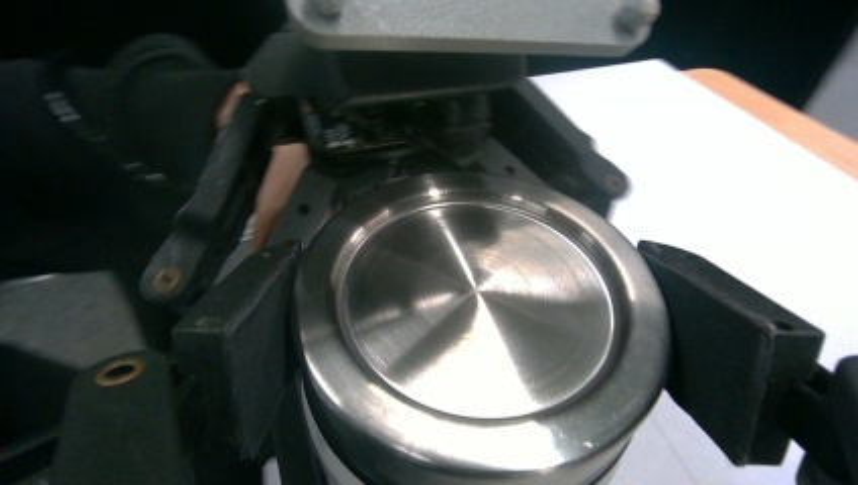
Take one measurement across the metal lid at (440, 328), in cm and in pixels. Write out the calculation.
True size ≈ 6.1 cm
Endpoints: (300, 328), (666, 328)
Size in the image = 666 − 300 = 366 px
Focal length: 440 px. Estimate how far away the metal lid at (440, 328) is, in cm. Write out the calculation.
Distance = focal length × true size / size in the image = 440 × 6.1 / 366 = 7.3 cm
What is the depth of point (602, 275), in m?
0.08
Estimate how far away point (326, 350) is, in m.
0.07
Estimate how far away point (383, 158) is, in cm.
12.1
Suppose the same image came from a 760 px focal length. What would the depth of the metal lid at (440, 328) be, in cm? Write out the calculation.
Distance = focal length × true size / size in the image = 760 × 6.1 / 366 = 12.7 cm
